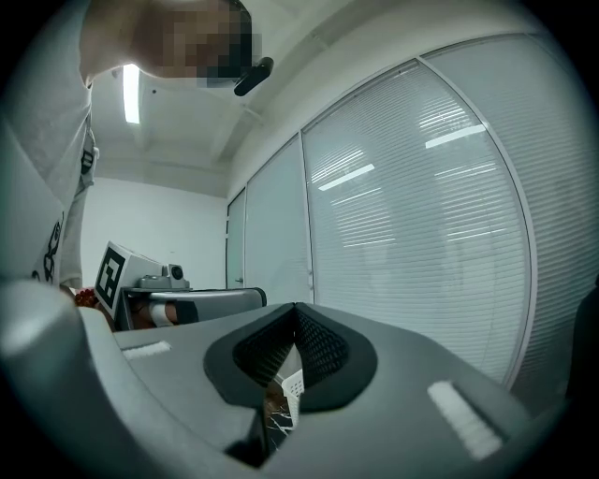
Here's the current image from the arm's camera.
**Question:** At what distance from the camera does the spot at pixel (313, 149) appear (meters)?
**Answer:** 1.13

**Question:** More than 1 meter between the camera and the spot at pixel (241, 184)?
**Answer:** Yes.

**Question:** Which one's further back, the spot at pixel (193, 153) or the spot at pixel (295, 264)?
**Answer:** spot at pixel (193, 153)

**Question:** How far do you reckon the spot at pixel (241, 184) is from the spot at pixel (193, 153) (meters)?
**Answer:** 1.84

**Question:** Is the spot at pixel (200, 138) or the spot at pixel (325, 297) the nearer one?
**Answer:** spot at pixel (325, 297)

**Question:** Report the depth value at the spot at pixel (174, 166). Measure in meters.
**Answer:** 2.30

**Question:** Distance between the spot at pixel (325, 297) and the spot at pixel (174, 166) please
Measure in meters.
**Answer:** 3.78

